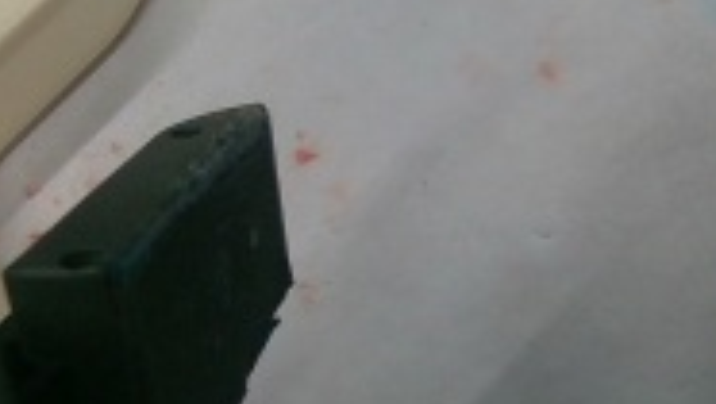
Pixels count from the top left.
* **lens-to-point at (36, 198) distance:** 7 in
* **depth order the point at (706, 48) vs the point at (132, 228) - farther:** the point at (706, 48)
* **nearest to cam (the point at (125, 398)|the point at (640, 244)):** the point at (125, 398)
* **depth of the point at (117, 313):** 3 in
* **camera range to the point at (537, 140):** 5 in
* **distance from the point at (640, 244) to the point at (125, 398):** 3 in
